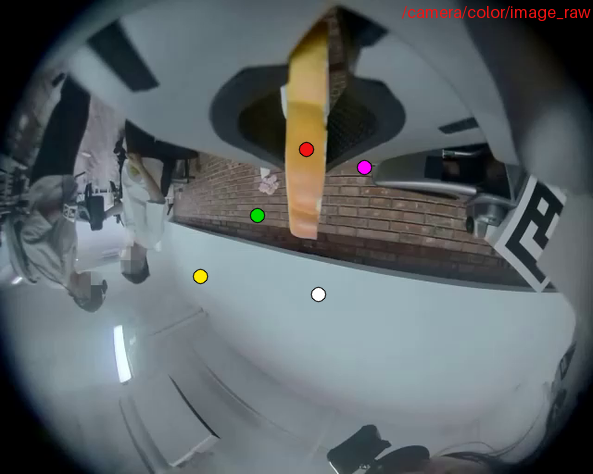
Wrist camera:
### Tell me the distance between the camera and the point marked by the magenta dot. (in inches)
Around 26.6 in.

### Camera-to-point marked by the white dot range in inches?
That's 30.7 in.

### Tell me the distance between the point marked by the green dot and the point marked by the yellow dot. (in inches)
It's about 54.5 in.

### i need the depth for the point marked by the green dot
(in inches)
That's 43.7 in.

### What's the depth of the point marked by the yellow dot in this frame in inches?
That's 65.5 in.

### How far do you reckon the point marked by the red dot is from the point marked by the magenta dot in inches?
I'd say 30.6 in.

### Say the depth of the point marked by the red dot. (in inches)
That's 2.8 in.

